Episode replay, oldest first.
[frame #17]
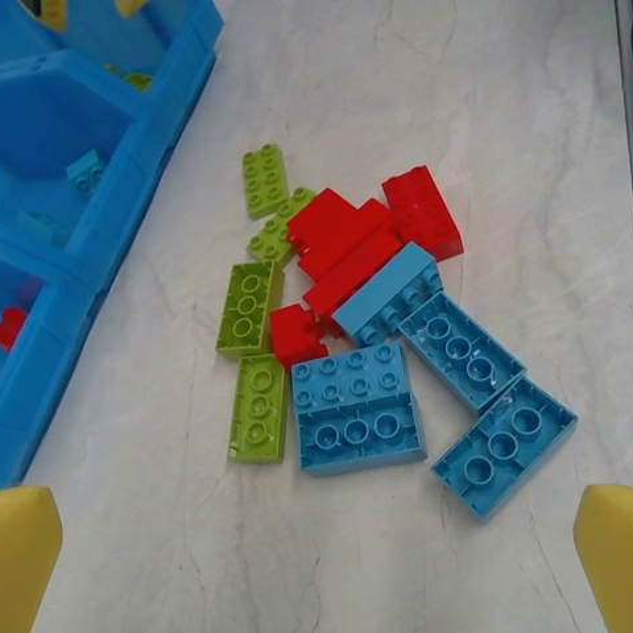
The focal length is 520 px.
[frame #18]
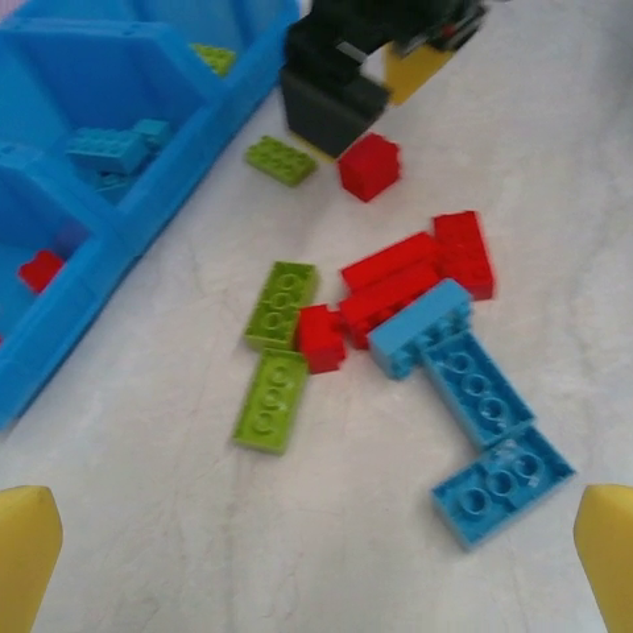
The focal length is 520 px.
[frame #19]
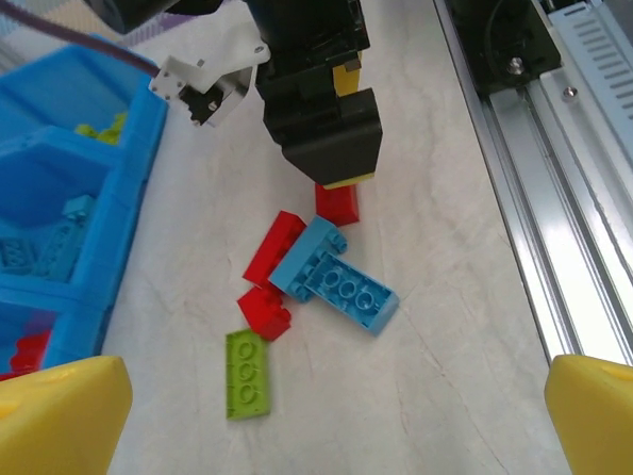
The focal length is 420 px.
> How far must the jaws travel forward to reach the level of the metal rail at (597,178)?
Something like 0.208 m.
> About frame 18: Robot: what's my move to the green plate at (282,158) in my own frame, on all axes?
0.026 m to the left, 0.001 m up and 0.390 m forward.
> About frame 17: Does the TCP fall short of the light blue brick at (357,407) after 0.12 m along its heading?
Yes.
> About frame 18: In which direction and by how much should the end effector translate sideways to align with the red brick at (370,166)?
My estimate is 0.043 m to the right.
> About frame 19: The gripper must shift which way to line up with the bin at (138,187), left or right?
Left!
